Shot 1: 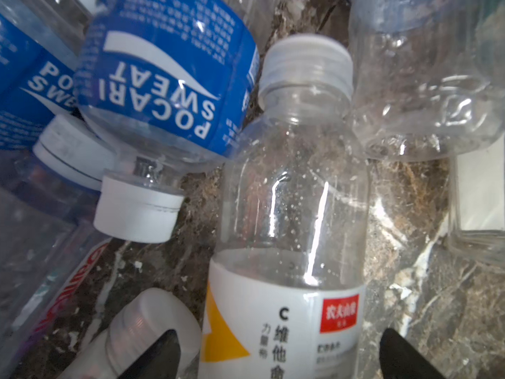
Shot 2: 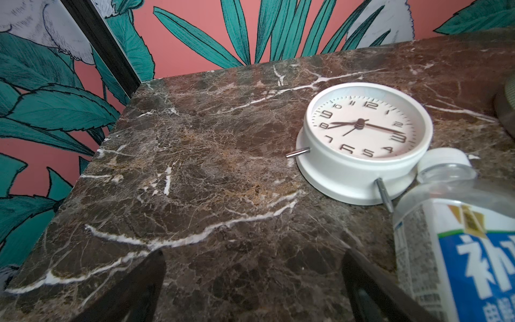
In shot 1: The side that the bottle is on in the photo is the left.
